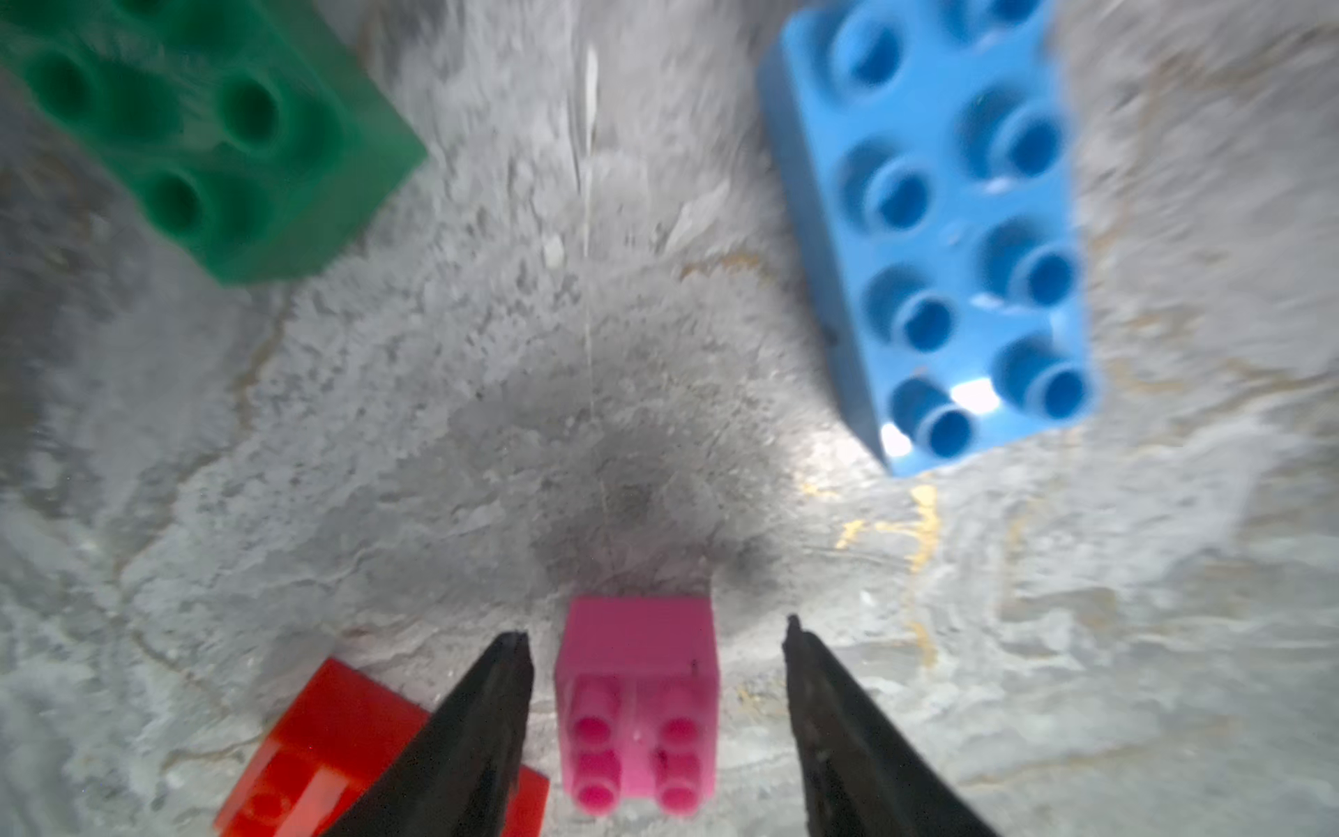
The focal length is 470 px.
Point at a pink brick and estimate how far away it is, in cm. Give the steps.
Pixel: (638, 695)
Endpoints: (556, 706), (718, 706)
Span in pixels = 718 - 556 = 162 px
Real span ≈ 3.0 cm
Depth = focal length * real span / span in pixels = 470 * 3.0 / 162 = 8.7 cm
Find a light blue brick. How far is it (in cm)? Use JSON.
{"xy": [935, 232], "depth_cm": 6.4}
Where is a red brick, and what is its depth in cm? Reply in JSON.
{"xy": [319, 754], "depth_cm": 9.7}
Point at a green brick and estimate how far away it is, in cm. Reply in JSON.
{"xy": [217, 123], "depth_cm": 5.8}
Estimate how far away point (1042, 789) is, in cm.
12.0
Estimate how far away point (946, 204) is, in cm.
6.3
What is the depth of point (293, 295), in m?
0.087
